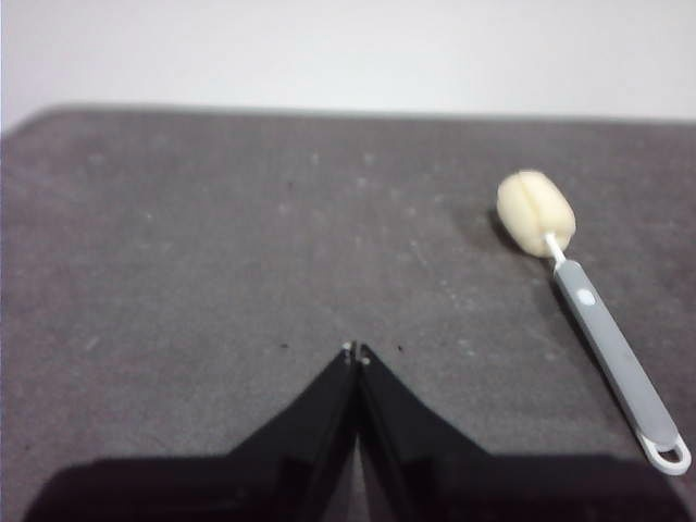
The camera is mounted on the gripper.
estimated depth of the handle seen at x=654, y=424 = 0.256 m
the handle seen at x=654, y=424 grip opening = 0.020 m
